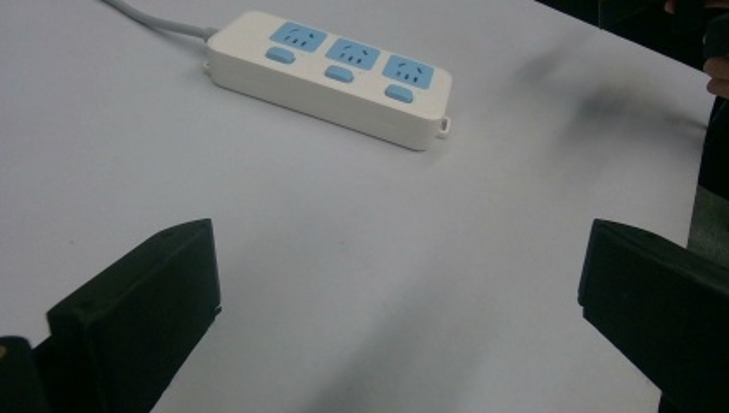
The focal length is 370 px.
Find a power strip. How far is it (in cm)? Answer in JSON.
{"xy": [332, 78], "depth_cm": 24.6}
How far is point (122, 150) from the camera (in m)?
0.213
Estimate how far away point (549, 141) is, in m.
0.296
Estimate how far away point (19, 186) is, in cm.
18.7
